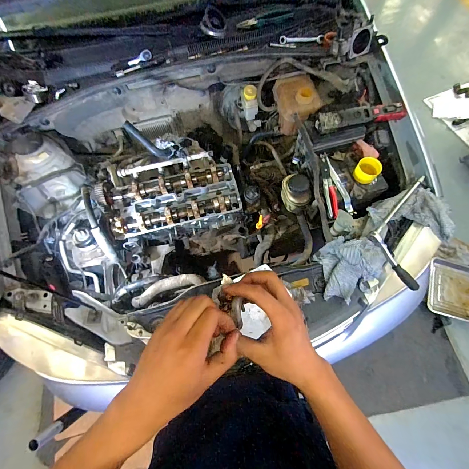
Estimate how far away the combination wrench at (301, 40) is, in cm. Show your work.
Edges: (278, 40), (323, 39)
Real size across the line of sight ≈ 16.1 cm
Size in the image = √((323 - 278)² + (40 - 39)²) = 45 px
Focal length ≈ 240 px
Depth = focal length × real size / size in the image = 240 × 16.1 / 45 = 85.9 cm
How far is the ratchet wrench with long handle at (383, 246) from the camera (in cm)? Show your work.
Edges: (421, 176), (415, 290)
Real size across the line of sight ≈ 34.5 cm
Size in the image = √((421 - 415)² + (290 - 176)²) = 114 px
Depth = focal length × real size / size in the image = 240 × 34.5 / 114 = 72.6 cm
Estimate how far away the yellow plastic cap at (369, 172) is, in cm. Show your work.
Edges: (353, 171), (382, 171)
Real size across the line of sight ≈ 9.3 cm
Size in the image = 382 - 353 = 29 px
Depth = focal length × real size / size in the image = 240 × 9.3 / 29 = 77.0 cm
